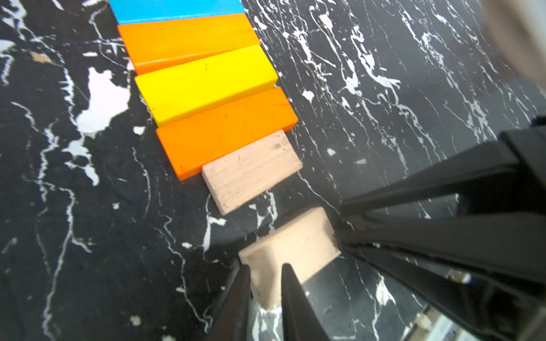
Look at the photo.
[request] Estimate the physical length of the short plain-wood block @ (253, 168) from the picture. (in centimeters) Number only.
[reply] 6.0
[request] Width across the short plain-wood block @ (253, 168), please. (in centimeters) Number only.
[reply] 2.9
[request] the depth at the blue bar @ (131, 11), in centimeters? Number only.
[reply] 12.1
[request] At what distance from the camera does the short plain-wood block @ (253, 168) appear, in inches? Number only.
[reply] 4.7
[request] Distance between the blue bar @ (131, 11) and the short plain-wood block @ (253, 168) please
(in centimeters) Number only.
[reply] 12.1
